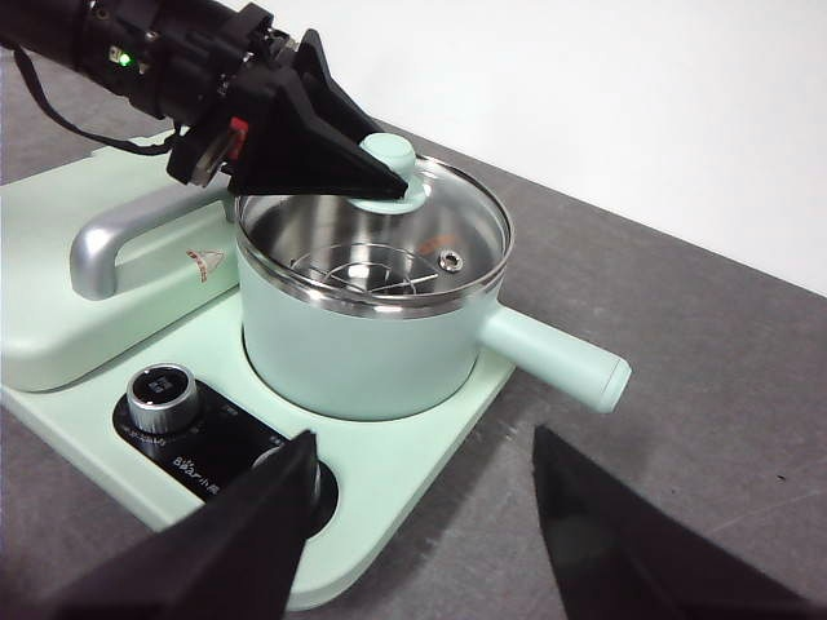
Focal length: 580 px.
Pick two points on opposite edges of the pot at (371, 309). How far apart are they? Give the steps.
Actual span: about 15.3 cm
Edge pixels: (428, 157), (437, 404)
Span in pixels = sqrt((437 - 428)^2 + (404 - 157)^2) = 247 px
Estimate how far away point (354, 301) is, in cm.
27.5
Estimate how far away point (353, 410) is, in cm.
32.4
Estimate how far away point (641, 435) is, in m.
0.43
